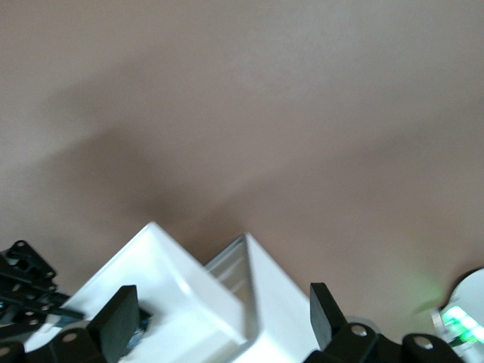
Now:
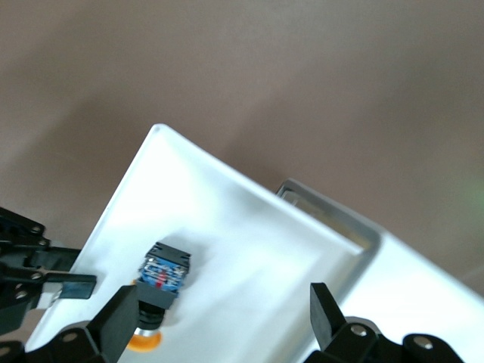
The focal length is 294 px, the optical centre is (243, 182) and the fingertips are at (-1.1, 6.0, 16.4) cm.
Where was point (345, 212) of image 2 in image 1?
[259, 294]
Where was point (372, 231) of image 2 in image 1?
[258, 325]
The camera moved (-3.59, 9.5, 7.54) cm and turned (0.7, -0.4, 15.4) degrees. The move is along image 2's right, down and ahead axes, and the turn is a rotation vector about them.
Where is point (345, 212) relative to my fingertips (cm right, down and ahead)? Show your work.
Same point in image 1: (259, 294)
Lens distortion: small
Without the rotation = (259, 294) rotated by (-0.7, 0.4, -15.4) degrees = (291, 290)
Disparity in y = 290 - 212 = 78 px
Pixels from centre = 290 - 182 = 108 px
Depth = (focal length * move down - pixels from centre * move ahead) / disparity = (294 * 9.5 - 108 * 7.54) / 78 = (2793 - 814.32) / 78 = 1978.68 / 78 = 25.4 cm
Right of the camera = (x - centre x) * depth / focal length = (345 - 243) * 25.4 / 294 = 8.8 cm
Down from the camera = (y - centre y) * depth / focal length = (212 - 182) * 25.4 / 294 = 2.6 cm
Offset = (right, down, depth) - fingertips = (8.8, 2.6, 25.4) - (-1.1, 6.0, 16.4) = (9.9, -3.4, 9.0) cm
Between the fingers? no
